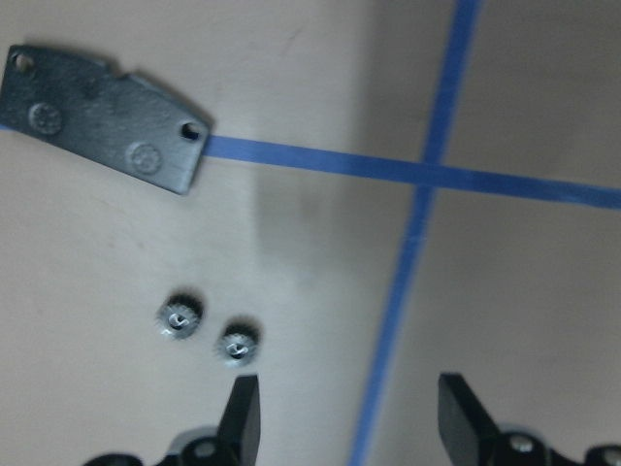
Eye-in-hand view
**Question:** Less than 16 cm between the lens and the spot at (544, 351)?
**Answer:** nope

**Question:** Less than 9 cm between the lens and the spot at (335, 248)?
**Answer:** nope

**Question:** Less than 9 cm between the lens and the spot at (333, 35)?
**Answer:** nope

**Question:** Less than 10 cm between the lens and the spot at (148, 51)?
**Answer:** nope

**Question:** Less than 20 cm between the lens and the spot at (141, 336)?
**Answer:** nope

